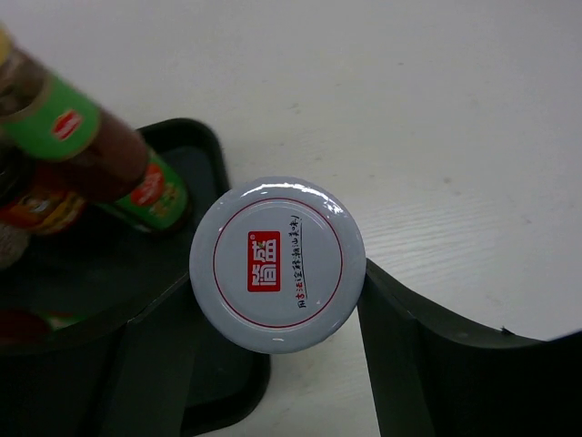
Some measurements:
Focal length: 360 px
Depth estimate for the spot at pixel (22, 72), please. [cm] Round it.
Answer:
14 cm.
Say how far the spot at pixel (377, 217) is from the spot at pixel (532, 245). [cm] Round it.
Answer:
12 cm.
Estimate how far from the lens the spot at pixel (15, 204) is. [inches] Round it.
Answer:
8 in.
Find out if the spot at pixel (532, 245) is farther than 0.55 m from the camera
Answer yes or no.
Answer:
No.
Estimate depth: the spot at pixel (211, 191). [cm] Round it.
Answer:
31 cm.
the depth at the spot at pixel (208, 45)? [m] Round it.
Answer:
0.36 m.
